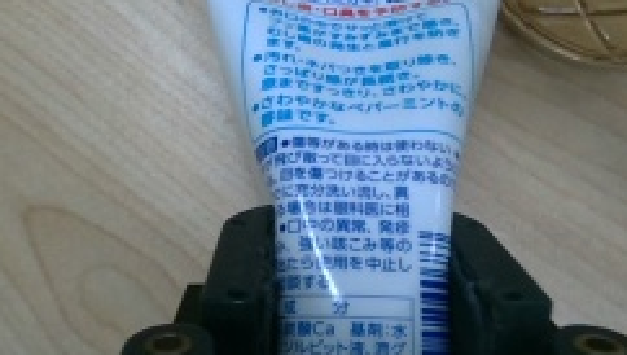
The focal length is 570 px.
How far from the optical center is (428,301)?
0.083m

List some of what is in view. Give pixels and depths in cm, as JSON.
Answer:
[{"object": "tube", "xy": [348, 167], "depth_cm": 8.9}]

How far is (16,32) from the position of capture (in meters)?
0.135

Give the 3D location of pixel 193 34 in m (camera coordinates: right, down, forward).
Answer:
(-0.028, -0.033, 0.134)

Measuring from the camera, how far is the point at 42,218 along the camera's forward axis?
0.405 feet

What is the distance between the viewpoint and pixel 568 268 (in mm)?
119

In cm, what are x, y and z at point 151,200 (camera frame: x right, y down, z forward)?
(-3.6, 0.5, 12.4)

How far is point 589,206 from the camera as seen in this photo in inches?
4.82

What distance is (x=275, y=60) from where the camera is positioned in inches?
3.77

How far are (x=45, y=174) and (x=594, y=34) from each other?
0.121 metres

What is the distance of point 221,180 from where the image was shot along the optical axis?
0.410 ft

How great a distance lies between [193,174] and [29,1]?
0.061m

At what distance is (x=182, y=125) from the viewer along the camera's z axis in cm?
12.8

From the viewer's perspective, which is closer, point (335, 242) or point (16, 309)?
point (335, 242)

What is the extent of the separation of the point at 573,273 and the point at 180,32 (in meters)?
0.103

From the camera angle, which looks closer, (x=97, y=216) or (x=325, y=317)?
(x=325, y=317)

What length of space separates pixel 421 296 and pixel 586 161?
0.210 ft

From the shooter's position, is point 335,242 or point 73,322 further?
point 73,322
